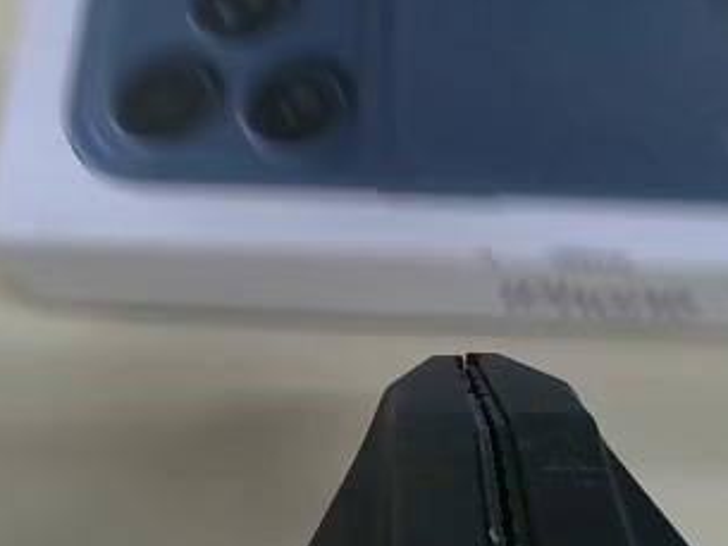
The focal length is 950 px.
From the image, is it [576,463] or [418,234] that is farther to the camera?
[418,234]

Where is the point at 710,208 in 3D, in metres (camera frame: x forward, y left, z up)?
(0.112, -0.042, 0.008)

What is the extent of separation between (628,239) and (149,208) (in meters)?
0.057

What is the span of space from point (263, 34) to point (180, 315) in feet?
0.126

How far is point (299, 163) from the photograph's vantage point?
0.116 m

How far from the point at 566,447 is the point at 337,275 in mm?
49

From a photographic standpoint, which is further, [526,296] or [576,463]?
[526,296]

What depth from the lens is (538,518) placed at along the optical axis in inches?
2.59

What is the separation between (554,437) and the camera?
0.242ft

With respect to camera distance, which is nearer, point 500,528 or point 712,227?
point 500,528

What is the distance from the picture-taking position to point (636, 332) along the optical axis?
0.122 meters

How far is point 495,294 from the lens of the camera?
117mm

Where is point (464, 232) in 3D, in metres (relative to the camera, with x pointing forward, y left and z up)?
(0.112, -0.012, 0.005)

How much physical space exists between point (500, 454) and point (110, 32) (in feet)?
0.265

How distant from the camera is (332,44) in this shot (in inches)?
4.81

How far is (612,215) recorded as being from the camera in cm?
11.2

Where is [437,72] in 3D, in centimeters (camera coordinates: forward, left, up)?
(12.0, -0.9, 2.5)

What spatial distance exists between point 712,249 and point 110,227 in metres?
0.071

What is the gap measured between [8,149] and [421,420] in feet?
0.227

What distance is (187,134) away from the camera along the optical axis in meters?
0.118

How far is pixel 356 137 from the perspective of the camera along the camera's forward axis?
0.384ft
